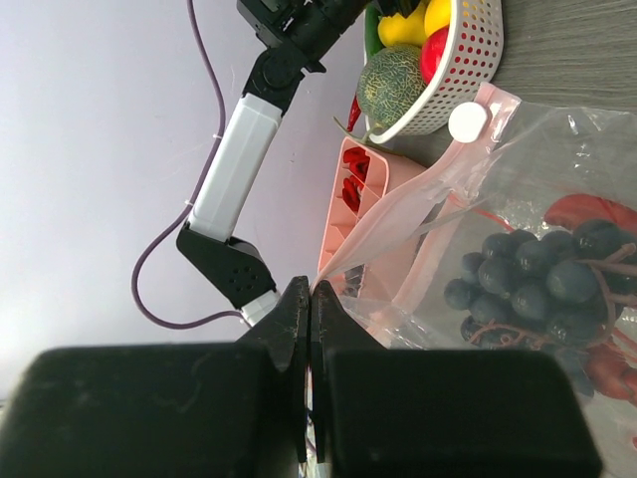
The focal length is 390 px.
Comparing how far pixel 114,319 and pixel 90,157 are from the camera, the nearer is pixel 90,157.
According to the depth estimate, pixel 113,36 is 60.8 centimeters from the camera.
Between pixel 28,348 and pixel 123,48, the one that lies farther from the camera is pixel 28,348.
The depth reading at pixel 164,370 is 3.4 centimeters.
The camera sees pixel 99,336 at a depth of 80.1 centimeters.
